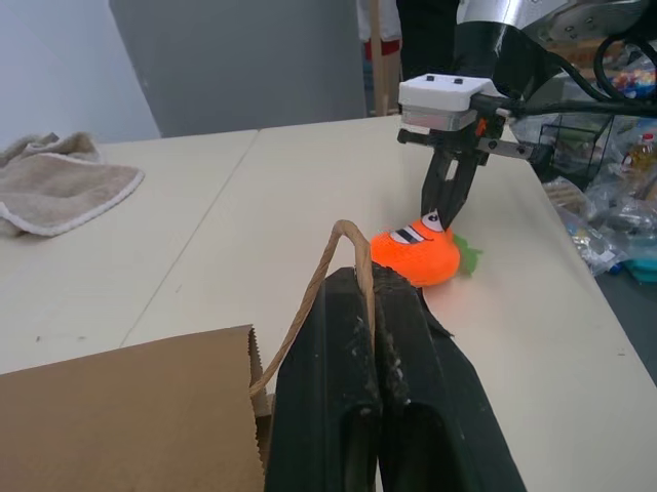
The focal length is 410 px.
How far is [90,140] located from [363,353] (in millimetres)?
750

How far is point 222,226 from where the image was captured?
45.1cm

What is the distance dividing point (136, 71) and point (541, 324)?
3.118 ft

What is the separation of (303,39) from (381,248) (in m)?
0.725

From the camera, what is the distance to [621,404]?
0.238 m

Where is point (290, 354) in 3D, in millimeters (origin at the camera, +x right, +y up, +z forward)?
(-6, -17, 66)

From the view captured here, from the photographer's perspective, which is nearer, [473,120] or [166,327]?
[473,120]

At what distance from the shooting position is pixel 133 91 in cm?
89.8

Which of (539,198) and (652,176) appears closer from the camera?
(539,198)

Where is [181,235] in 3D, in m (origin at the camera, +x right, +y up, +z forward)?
(-0.161, 0.015, 0.450)

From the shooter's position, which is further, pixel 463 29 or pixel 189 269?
pixel 189 269

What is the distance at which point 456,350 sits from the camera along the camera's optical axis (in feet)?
0.219

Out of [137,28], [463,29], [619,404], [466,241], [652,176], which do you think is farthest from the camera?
[652,176]

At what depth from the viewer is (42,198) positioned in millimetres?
515

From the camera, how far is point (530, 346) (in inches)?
10.91

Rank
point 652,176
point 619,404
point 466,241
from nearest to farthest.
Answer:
point 619,404, point 466,241, point 652,176

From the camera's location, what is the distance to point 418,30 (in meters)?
0.804

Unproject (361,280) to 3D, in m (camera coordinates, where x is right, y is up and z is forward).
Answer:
(0.007, -0.006, 0.076)

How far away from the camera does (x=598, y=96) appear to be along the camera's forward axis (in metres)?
0.288

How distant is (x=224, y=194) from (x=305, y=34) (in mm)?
544

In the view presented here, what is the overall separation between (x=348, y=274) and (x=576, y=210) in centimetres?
138.6

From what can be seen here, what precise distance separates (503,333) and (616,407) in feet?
0.249

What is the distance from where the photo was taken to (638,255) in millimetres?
1043
